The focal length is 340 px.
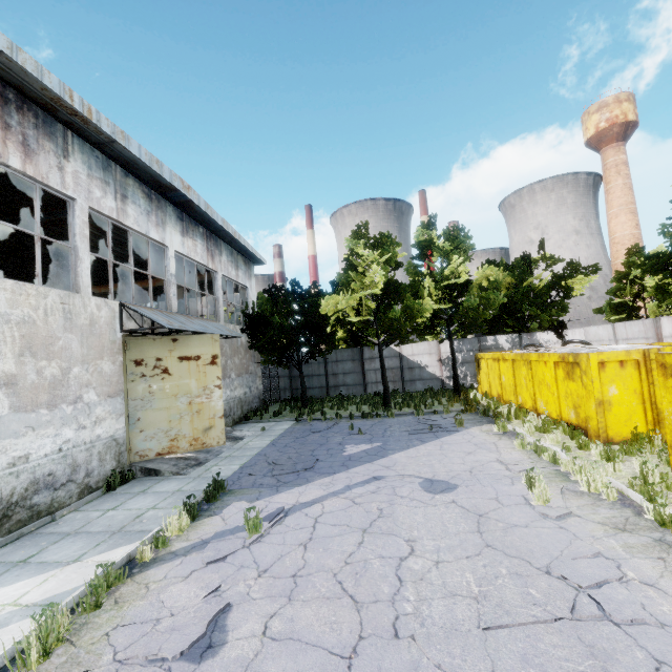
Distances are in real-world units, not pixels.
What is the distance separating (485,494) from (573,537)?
74.3 inches

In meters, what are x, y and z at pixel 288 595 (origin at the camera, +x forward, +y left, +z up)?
(4.50, 0.64, -3.48)

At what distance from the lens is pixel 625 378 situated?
376 inches

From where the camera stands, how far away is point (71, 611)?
454 cm

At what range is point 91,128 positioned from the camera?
30.7ft

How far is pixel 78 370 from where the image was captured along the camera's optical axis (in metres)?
8.80

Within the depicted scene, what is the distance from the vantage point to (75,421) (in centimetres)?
859

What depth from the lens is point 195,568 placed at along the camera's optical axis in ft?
17.3

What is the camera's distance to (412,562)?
499 centimetres

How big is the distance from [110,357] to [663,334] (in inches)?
900

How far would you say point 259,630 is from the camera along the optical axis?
3.95m

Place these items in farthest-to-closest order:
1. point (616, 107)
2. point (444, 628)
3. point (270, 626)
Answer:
1. point (616, 107)
2. point (270, 626)
3. point (444, 628)

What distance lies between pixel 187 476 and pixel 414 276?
665 inches

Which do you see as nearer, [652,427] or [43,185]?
[43,185]

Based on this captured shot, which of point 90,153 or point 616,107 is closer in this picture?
point 90,153

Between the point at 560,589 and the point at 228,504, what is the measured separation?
6298 millimetres

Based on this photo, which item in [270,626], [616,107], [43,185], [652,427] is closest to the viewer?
[270,626]

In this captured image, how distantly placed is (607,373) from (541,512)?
229 inches

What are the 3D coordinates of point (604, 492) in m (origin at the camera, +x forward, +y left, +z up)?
(6.45, -5.15, -3.01)

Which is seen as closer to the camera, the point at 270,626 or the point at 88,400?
the point at 270,626

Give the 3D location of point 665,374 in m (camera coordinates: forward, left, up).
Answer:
(7.14, -7.00, -0.81)

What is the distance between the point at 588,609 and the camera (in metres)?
3.81

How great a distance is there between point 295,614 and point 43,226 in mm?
18852
